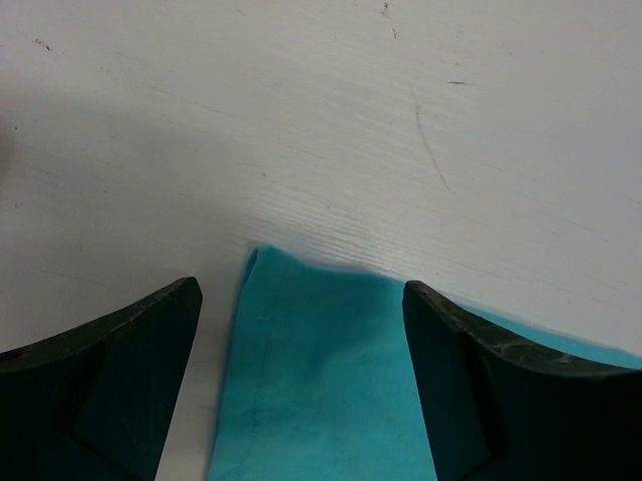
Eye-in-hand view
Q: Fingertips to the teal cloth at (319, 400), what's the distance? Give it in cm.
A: 5.2 cm.
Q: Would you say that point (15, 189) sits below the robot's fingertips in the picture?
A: No.
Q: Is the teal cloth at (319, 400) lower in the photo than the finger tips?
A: Yes.
